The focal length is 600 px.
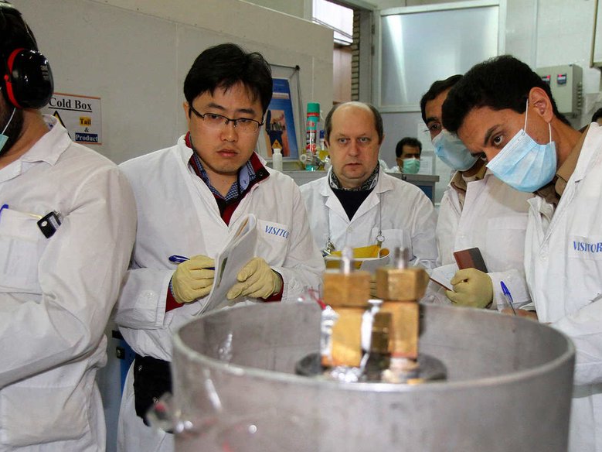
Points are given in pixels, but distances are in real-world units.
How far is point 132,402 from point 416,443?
128 centimetres

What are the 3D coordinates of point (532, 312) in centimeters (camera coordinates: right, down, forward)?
(58, 22, 151)

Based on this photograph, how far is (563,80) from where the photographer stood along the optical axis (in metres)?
5.94

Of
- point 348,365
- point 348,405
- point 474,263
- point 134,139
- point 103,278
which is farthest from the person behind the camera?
point 134,139

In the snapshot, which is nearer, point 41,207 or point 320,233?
point 41,207

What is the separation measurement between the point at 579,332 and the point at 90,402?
1.08m

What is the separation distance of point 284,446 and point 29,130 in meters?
1.13

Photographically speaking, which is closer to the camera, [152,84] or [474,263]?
[474,263]

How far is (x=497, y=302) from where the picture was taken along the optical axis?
5.65 feet

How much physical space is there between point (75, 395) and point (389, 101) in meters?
5.97

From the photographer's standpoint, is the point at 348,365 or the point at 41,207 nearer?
the point at 348,365

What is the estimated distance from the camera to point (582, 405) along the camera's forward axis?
1.38 metres

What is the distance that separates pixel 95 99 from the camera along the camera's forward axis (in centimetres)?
235

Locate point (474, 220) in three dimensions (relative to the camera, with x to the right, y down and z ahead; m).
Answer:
(0.58, -0.02, 2.03)

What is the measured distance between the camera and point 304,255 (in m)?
1.82

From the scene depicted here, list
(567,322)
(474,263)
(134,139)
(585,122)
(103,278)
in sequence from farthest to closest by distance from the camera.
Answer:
1. (585,122)
2. (134,139)
3. (474,263)
4. (103,278)
5. (567,322)

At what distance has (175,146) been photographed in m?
1.74

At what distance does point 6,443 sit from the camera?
50.6 inches

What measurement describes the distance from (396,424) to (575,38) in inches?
259

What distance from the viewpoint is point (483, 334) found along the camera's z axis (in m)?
0.78

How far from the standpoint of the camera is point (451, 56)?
6422 millimetres

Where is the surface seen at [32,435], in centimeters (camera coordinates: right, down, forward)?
(-57, 44, 129)

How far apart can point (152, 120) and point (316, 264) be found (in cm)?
119
